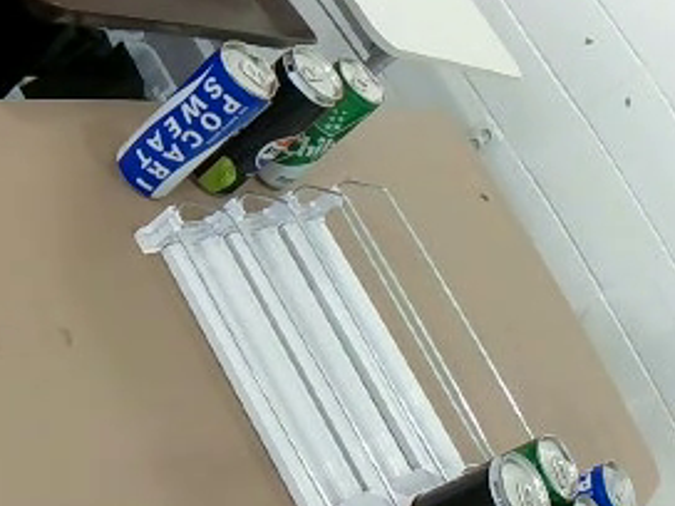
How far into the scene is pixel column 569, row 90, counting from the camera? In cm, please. 205.7 centimeters.
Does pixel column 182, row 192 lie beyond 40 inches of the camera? No.
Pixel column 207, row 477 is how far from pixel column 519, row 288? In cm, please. 61.3 centimeters.
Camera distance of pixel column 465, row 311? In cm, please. 95.0 centimeters.
